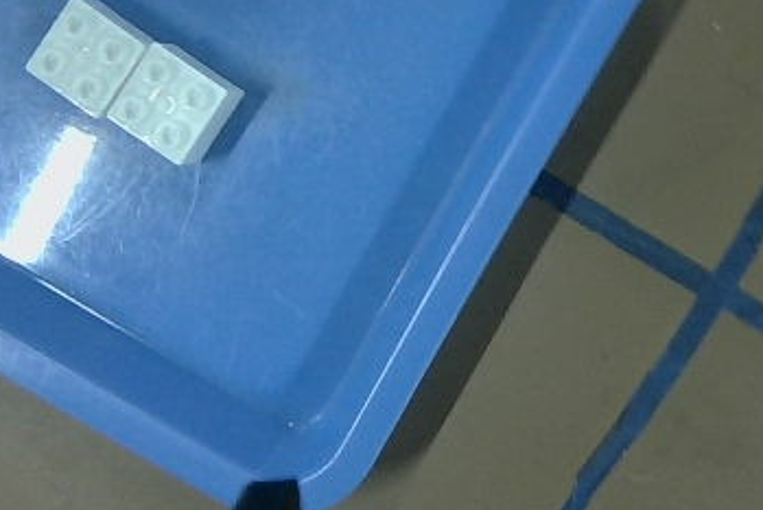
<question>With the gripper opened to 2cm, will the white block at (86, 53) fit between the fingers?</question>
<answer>No.</answer>
